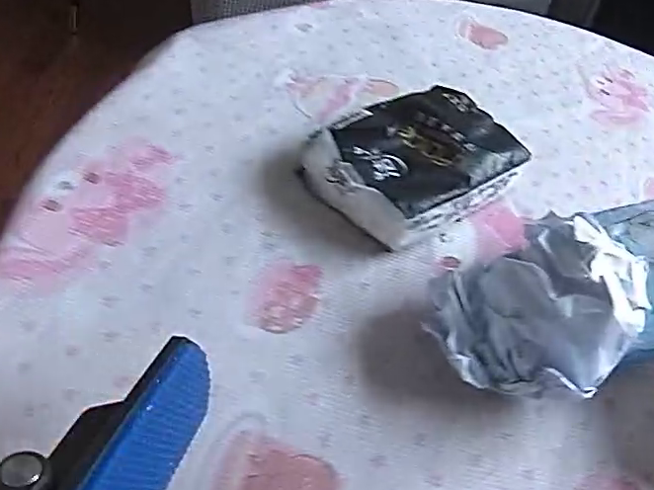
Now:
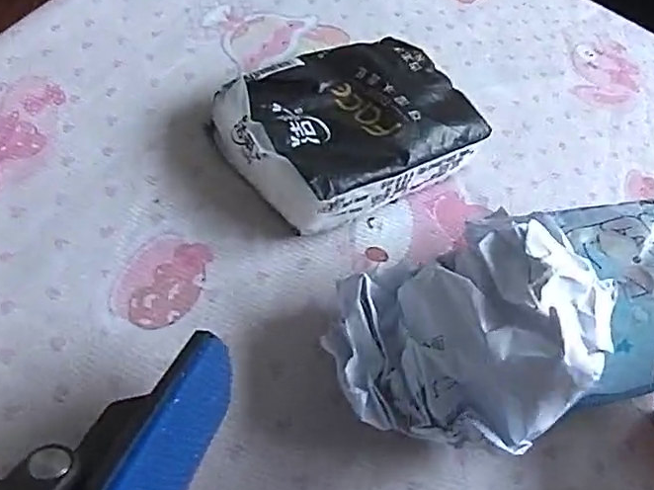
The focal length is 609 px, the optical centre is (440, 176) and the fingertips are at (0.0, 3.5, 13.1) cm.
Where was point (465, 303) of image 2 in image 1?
[534, 282]
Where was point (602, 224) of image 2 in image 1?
[629, 220]
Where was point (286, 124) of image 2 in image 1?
[370, 163]
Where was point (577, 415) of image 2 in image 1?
[626, 370]
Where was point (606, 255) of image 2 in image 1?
[635, 242]
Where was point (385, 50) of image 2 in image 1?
[436, 97]
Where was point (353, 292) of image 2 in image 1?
[444, 286]
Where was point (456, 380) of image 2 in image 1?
[534, 341]
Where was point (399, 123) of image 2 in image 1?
[459, 155]
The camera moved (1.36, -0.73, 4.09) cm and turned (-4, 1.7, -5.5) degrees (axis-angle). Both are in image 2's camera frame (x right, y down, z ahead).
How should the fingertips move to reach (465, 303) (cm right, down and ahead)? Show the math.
Match in image 1: (534, 282)
Lens distortion: small
With the camera's turn undone = (534, 282) rotated by (4, -1.7, 5.5) degrees = (506, 246)
Shift in y = 246 - 303 = -57 px
Pixels from centre = 246 - 176 = 70 px
Depth = (focal length × move down - pixels from centre × move ahead) / shift = (609 × (-0.73) - 70 × 4.09) / (-57) = (-444.57 - 286.3) / (-57) = -730.87 / (-57) = 12.8 cm
Right of the camera = (x - centre x) × depth / focal length = (465 - 440) × 12.8 / 609 = 0.5 cm
Down from the camera = (y - centre y) × depth / focal length = (303 - 176) × 12.8 / 609 = 2.7 cm
Offset = (right, down, depth) - fingertips = (0.5, 2.7, 12.8) - (0.0, 3.5, 13.1) = (0.5, -0.8, -0.3) cm
Between the fingers? yes
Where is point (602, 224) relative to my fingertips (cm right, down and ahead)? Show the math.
Match in image 1: (629, 220)
Lens distortion: small
With the camera's turn undone = (629, 220) rotated by (4, -1.7, 5.5) degrees = (606, 194)
Shift in y = 194 - 224 = -30 px
Pixels from centre = 194 - 176 = 18 px
Depth = (focal length × move down - pixels from centre × move ahead) / shift = (609 × (-0.73) - 18 × 4.09) / (-30) = (-444.57 - 73.62) / (-30) = -518.19 / (-30) = 17.3 cm
Right of the camera = (x - centre x) × depth / focal length = (602 - 440) × 17.3 / 609 = 4.6 cm
Down from the camera = (y - centre y) × depth / focal length = (224 - 176) × 17.3 / 609 = 1.4 cm
Offset = (right, down, depth) - fingertips = (4.6, 1.4, 17.3) - (0.0, 3.5, 13.1) = (4.6, -2.1, 4.2) cm
Between the fingers? no
